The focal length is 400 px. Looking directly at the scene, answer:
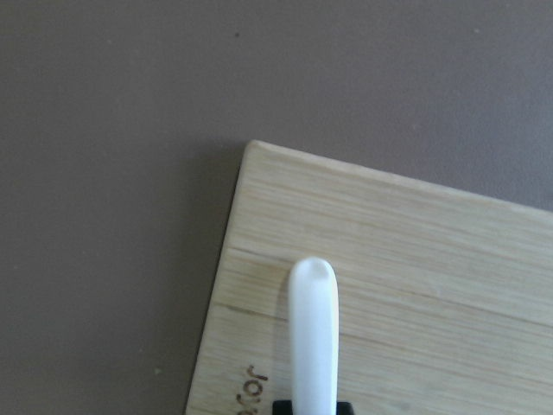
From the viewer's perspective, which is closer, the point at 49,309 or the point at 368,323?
the point at 368,323

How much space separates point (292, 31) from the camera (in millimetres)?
158

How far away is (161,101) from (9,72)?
6.3 cm

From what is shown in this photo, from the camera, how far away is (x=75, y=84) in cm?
16.2

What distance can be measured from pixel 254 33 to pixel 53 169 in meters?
0.100

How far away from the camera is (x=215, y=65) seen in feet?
0.524

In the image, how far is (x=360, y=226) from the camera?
0.149 meters

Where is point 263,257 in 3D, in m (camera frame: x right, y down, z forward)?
(-0.005, 0.019, 0.151)

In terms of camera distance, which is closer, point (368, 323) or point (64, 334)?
point (368, 323)

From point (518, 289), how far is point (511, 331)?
1.7 centimetres

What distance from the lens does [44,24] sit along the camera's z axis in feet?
0.522

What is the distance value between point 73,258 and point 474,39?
0.614 feet

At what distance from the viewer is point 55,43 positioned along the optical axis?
160mm

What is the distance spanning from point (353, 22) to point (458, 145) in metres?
0.064

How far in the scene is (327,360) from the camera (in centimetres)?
13.8

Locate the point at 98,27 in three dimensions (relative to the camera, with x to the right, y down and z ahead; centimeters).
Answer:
(-7.1, -7.1, 15.9)

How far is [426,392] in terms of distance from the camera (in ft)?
0.511

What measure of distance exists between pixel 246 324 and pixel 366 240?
56 mm

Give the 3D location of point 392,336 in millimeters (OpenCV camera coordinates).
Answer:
(44, 50, 153)

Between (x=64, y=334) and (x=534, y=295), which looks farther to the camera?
(x=64, y=334)

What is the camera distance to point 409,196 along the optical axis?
0.483ft
